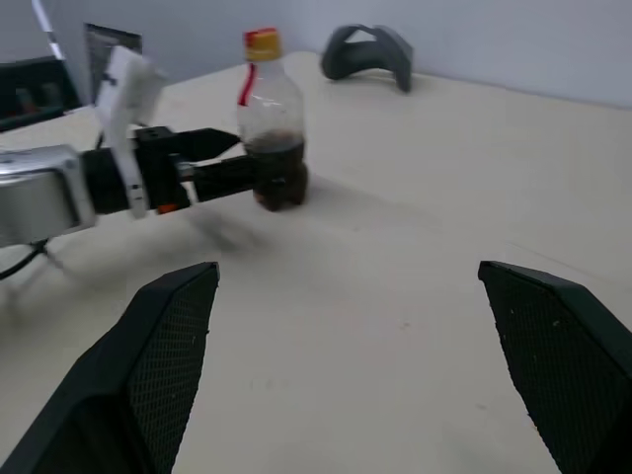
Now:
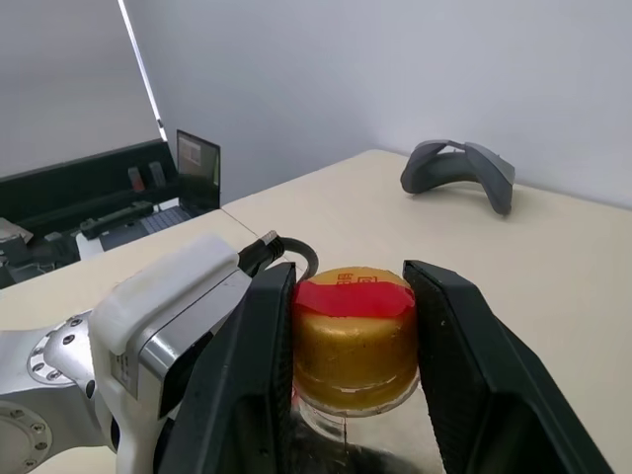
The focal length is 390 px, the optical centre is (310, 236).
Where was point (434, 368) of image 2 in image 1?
on the gripper
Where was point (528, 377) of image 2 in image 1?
on the gripper
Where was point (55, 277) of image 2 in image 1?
out of view
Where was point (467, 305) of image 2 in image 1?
on the gripper
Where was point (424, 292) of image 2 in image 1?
on the gripper
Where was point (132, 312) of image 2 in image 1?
out of view
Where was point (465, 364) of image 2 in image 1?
on the gripper
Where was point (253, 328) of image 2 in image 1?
on the gripper
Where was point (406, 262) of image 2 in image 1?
on the gripper
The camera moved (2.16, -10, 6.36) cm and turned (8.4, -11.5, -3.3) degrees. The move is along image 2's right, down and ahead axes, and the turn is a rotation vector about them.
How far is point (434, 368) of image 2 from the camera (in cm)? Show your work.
Match in image 1: it moves with the camera, so can't triangulate
Depth ≈ 7.6 cm
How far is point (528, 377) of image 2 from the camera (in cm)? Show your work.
Match in image 1: it moves with the camera, so can't triangulate
Depth ≈ 6.1 cm
